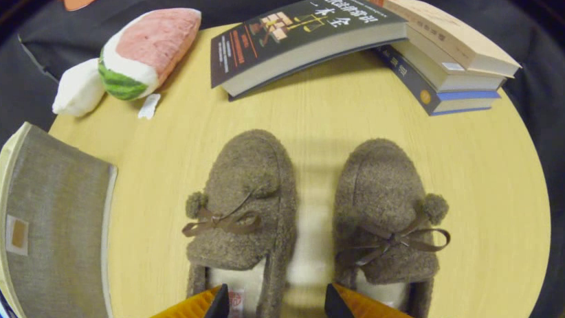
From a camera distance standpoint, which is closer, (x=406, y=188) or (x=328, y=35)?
(x=406, y=188)

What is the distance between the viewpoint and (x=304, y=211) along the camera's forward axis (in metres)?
0.207

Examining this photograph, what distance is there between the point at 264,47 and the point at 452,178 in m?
0.290

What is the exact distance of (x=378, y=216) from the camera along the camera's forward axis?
13.0 cm

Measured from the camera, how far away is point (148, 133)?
11.26 inches

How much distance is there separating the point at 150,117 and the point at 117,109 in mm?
124

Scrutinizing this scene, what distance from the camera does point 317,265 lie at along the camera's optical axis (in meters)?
0.178

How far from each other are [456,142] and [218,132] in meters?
0.307

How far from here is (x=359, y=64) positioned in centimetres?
30.6

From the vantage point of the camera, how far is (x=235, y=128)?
10.50 inches

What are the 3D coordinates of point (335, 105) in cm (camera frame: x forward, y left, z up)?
(26.7, -6.5, 7.9)

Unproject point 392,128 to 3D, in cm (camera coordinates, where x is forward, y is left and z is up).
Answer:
(24.2, -13.1, 4.6)

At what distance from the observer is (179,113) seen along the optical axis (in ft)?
0.970

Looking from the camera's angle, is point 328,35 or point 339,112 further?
point 339,112

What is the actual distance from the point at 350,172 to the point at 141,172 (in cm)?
25.7

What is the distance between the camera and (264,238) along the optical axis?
0.437 feet

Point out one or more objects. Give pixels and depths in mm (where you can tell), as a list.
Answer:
- round wooden table [476, 168]
- watermelon-slice plush toy [146, 51]: 253 mm
- dark book [304, 38]: 227 mm
- grey fabric storage box [53, 233]

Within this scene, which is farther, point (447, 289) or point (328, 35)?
point (328, 35)
